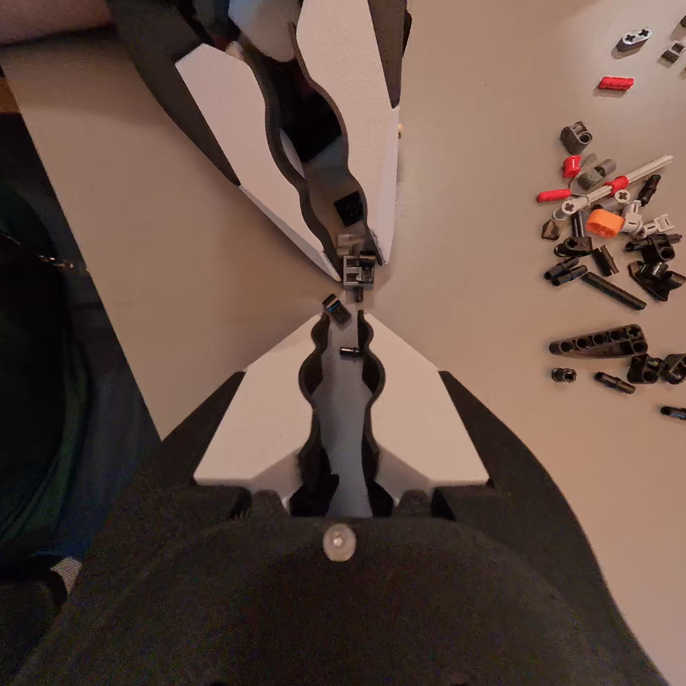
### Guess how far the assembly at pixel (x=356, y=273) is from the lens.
15.2 cm.

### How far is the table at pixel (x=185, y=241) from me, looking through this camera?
17.4 cm.

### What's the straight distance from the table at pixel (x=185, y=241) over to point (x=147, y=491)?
15.7 cm.

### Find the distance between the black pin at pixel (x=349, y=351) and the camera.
15.4 cm.

